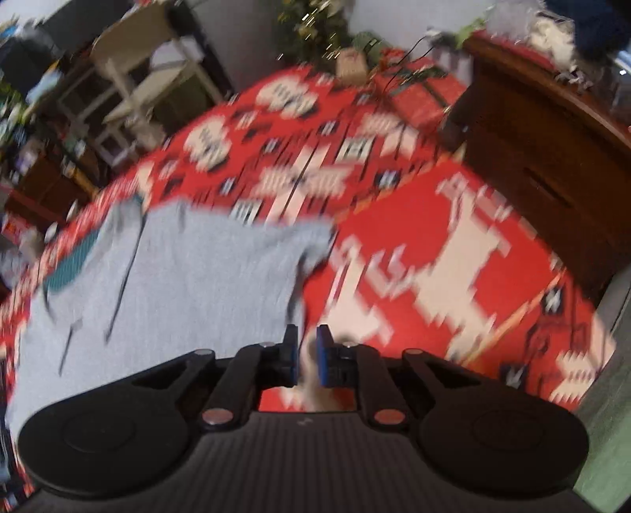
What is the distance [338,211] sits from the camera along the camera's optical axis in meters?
0.243

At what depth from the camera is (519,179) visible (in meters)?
0.501

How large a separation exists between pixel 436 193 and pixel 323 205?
98 millimetres

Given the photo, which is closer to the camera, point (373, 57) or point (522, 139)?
point (522, 139)

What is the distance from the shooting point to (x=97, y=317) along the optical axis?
263 mm

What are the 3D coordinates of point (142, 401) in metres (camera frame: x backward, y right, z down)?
(-0.055, -0.038, 0.033)

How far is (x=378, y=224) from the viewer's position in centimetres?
22.7

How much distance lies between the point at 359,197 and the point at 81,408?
0.238 meters

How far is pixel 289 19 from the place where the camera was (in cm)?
104.1

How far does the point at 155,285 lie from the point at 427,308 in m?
0.242

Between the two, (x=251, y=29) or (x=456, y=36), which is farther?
(x=251, y=29)

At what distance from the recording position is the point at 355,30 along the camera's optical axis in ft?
3.466

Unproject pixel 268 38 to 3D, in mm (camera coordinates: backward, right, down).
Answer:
(-1230, -195, -1190)

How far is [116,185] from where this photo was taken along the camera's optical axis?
0.412m

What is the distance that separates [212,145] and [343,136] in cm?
18.1

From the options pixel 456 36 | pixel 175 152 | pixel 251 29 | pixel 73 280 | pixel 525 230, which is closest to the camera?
pixel 525 230

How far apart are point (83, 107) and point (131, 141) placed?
427mm

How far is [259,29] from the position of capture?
1.172m

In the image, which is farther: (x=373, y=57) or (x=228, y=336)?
(x=373, y=57)

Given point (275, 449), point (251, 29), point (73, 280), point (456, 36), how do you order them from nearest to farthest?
point (275, 449) < point (73, 280) < point (456, 36) < point (251, 29)

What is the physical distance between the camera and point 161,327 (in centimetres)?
23.7

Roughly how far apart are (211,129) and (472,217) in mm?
360

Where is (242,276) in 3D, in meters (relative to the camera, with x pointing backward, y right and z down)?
(-0.231, -0.050, 0.013)
